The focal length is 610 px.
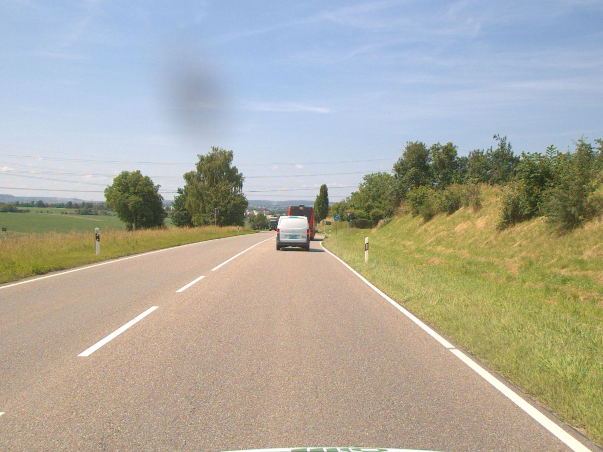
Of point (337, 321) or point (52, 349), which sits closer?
point (52, 349)

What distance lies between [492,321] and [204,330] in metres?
4.02

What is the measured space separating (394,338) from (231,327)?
230 cm

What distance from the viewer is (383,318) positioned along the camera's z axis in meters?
9.77

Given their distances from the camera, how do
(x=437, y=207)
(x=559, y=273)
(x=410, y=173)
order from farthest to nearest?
(x=410, y=173) > (x=437, y=207) > (x=559, y=273)

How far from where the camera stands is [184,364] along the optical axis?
21.3ft

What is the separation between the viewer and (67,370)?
6.10 m

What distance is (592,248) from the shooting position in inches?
645

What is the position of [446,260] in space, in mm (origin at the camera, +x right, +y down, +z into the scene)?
(5932, 1331, 24811)

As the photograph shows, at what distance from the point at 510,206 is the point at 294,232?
40.4 feet

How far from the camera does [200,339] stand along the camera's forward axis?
7925 mm

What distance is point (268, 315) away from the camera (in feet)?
33.2

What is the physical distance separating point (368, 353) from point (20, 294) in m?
7.93

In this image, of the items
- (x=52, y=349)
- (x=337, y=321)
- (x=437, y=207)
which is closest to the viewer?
(x=52, y=349)

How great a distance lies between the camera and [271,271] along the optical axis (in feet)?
61.8

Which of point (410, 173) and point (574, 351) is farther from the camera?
point (410, 173)

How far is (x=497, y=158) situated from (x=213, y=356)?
76240 millimetres

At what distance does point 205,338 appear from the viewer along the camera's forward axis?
793 centimetres

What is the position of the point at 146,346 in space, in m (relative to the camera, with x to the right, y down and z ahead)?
(-1.88, 1.40, 7.41)

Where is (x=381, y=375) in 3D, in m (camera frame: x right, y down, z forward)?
(0.81, 1.44, 6.15)

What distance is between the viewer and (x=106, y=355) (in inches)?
270

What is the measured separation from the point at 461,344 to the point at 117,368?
165 inches

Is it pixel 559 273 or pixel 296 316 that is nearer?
pixel 296 316
